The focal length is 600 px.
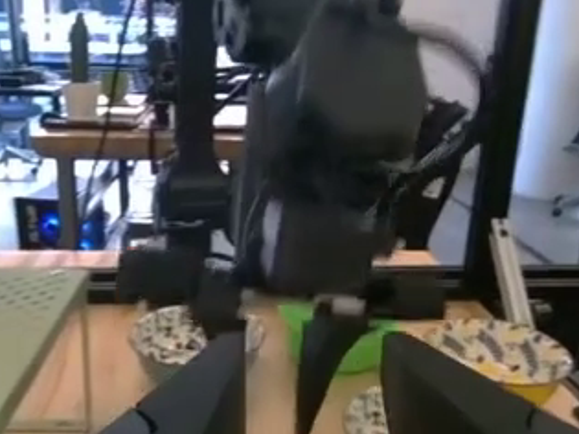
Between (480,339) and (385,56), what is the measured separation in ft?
1.25

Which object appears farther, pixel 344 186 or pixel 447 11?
pixel 447 11

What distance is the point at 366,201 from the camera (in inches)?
10.99

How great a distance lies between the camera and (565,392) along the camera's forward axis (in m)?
0.56

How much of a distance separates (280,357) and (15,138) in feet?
12.07

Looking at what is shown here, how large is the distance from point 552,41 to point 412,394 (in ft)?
13.72

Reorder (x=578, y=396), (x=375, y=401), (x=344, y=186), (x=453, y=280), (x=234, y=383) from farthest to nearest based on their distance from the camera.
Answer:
(x=453, y=280)
(x=578, y=396)
(x=375, y=401)
(x=344, y=186)
(x=234, y=383)

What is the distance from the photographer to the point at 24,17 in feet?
11.96

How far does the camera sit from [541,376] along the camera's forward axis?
0.53 meters

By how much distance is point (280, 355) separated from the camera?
60.5 centimetres

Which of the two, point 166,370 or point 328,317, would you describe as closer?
point 328,317

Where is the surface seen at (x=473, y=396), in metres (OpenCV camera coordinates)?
(0.024, 0.024, 0.078)

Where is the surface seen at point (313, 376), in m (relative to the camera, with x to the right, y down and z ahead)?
(0.014, 0.092, 0.341)

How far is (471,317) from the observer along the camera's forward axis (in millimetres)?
716

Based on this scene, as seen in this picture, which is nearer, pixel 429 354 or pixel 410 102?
pixel 429 354

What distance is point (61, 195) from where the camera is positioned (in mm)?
1928

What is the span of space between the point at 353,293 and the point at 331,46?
120 millimetres

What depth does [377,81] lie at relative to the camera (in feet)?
0.90

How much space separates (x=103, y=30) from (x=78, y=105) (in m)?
1.93

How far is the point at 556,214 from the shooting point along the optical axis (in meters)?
4.01

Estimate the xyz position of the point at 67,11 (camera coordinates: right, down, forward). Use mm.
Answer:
(-1364, -1249, 3664)

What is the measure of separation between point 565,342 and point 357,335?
0.56m

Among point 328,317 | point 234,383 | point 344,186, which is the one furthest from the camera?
point 328,317
